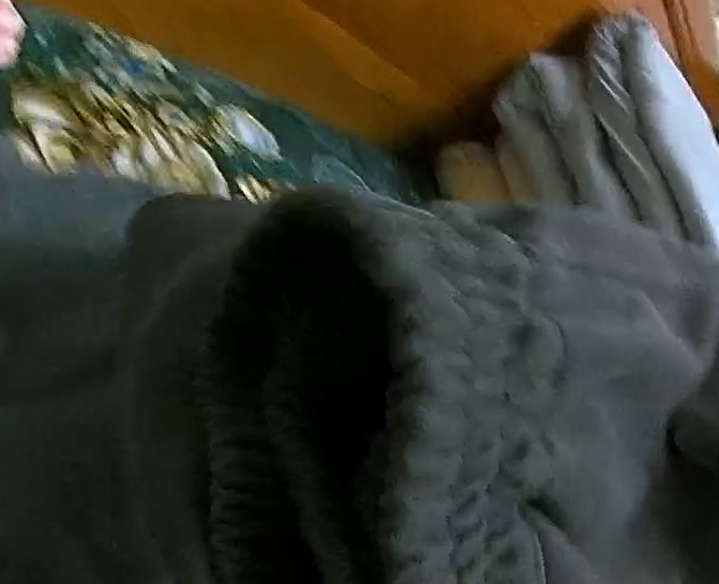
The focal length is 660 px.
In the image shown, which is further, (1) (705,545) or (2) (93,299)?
(2) (93,299)

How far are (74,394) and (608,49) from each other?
0.841m

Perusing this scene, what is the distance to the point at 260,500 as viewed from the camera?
0.365 ft

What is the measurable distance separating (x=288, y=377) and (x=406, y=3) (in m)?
0.691

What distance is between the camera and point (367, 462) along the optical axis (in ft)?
0.361

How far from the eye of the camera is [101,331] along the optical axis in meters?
0.224

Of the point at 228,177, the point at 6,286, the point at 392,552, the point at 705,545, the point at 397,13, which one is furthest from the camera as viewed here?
the point at 397,13

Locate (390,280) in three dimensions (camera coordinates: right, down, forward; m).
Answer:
(0.005, -0.002, 0.112)

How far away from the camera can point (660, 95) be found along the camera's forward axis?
80.6cm

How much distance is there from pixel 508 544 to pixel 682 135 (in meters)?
0.844

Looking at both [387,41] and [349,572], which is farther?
[387,41]

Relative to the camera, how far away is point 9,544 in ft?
0.633

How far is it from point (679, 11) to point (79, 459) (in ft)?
3.567

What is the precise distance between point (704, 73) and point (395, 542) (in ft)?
4.428

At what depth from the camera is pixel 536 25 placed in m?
0.812

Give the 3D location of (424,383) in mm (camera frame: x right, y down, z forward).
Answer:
(11, 15, 108)

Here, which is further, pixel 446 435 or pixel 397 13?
pixel 397 13

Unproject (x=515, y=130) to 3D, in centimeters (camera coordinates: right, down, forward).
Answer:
(22.6, -24.6, 94.2)

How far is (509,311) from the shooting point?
5.21 inches

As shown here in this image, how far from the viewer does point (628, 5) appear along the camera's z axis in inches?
33.43

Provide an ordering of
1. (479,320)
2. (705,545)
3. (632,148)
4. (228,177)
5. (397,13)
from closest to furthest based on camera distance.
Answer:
(479,320), (705,545), (228,177), (397,13), (632,148)

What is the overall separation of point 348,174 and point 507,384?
73.8 centimetres

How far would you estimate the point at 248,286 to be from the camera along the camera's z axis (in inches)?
4.63
